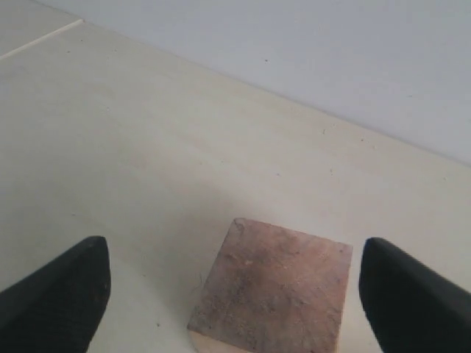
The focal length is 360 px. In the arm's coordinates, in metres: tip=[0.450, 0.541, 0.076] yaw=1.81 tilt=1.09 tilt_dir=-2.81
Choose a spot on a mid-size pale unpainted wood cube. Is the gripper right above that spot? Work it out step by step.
Mid-size pale unpainted wood cube: at (272, 287)
Going straight down, the gripper lands at: (247, 307)
Error right in the image ≈ 0.011 m
Error up in the image ≈ 0.008 m
Image right, in the arm's axes = (cos(yaw), sin(yaw)) = (cos(1.81), sin(1.81)) = (-0.237, 0.972)
Image up, in the arm's axes = (-sin(yaw), cos(yaw)) = (-0.972, -0.237)
Move = error right × image right + error up × image up = 0.011 × (-0.237, 0.972) + 0.008 × (-0.972, -0.237) = (-0.010, 0.009) m
Goal = tip + move = (0.450, 0.541) + (-0.010, 0.009) = (0.440, 0.550) m
Distance to move = √((-0.010)² + 0.009²) = 0.013 m
Lined up (within 0.02 m)? 0.013 < 0.02, so yes
